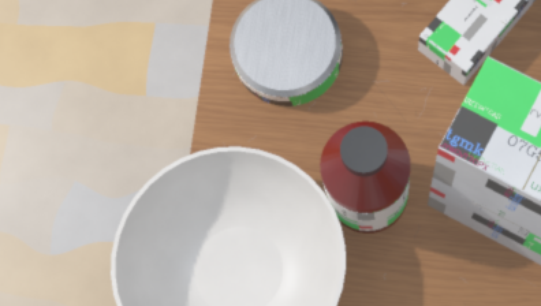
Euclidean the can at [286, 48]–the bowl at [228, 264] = 16.8 cm
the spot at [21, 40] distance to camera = 87.3 cm
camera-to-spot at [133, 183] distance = 83.6 cm
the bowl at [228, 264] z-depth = 81.0 cm
